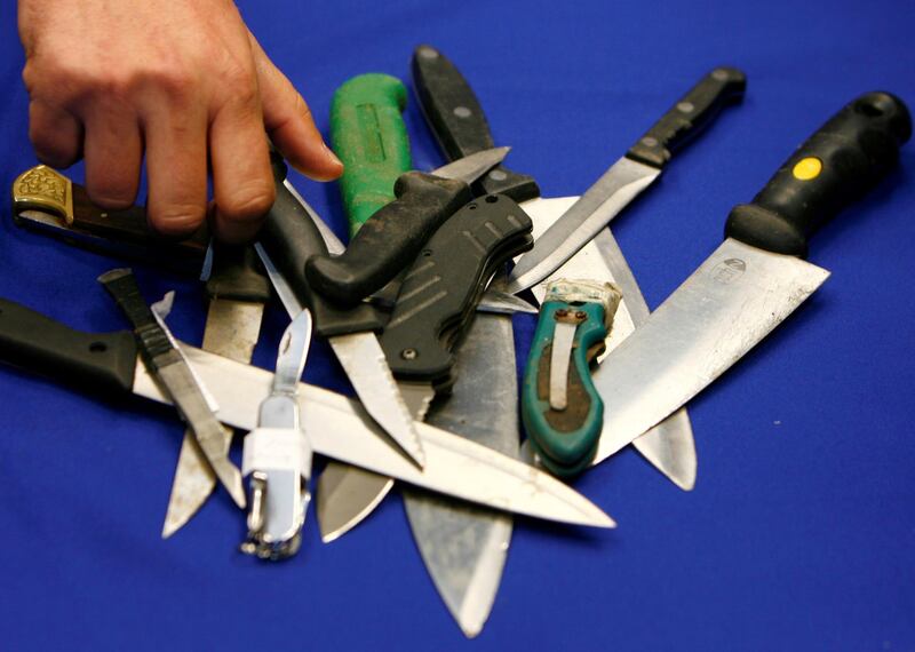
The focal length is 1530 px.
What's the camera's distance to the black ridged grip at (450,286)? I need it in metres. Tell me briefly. Approximately 0.789 m.
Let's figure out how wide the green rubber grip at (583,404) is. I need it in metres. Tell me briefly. 0.038 m or so.
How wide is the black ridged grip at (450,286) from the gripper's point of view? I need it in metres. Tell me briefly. 0.039 m
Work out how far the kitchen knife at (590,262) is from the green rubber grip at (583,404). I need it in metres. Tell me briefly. Straight line: 0.152 m.
